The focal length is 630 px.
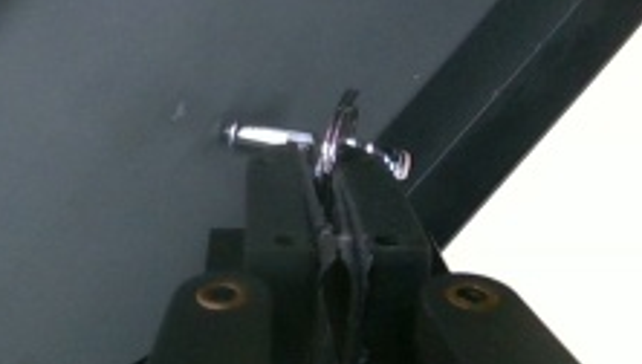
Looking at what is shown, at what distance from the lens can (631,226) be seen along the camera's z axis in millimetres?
179

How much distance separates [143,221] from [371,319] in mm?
81

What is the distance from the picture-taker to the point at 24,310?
0.472 ft

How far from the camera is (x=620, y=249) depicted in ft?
0.586

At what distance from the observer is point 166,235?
0.149 m

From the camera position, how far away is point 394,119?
0.158 m

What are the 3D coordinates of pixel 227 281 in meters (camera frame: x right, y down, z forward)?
(-0.012, 0.012, 0.076)

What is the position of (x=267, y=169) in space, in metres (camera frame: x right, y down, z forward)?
(-0.010, -0.002, 0.113)

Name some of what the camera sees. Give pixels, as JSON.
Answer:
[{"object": "short metal bar", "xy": [267, 137]}]

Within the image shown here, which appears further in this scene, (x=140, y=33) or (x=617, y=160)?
(x=617, y=160)

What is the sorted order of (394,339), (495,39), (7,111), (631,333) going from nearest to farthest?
(394,339) < (7,111) < (495,39) < (631,333)

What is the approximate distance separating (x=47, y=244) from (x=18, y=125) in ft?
0.094

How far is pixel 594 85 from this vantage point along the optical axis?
170mm

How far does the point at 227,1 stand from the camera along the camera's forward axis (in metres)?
0.144

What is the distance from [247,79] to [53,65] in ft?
0.148

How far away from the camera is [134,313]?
0.150 meters

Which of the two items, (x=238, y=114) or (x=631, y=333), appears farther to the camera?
(x=631, y=333)
